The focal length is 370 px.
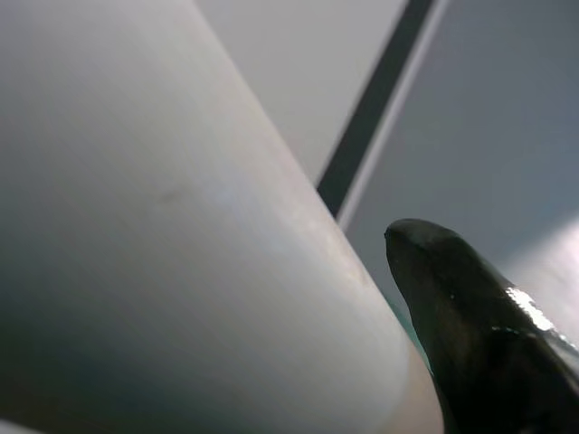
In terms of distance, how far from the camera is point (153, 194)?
0.056 metres

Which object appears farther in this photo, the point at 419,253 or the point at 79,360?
the point at 419,253

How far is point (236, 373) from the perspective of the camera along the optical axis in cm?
6.1

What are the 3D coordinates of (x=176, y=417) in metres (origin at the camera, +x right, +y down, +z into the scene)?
(-0.019, 0.034, 0.061)

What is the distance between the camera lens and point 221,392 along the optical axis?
0.061m

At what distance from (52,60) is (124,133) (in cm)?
1.4

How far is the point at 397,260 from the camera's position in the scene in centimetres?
8.8

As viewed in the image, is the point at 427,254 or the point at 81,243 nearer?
the point at 81,243

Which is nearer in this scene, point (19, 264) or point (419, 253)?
point (19, 264)

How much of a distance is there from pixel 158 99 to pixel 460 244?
0.212 ft

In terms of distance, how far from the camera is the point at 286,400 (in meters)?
0.064

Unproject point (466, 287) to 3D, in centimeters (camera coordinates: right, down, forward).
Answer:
(3.2, 1.3, 6.5)

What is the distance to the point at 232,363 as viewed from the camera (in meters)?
0.061

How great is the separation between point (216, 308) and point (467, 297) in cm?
4.3

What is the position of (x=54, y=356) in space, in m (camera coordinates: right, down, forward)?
(-0.034, 0.021, 0.054)

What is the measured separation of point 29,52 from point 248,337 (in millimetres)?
54

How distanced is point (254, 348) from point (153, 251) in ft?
0.077

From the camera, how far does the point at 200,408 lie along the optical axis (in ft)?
0.200

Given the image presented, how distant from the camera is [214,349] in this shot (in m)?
0.061

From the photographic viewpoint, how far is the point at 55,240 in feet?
0.168
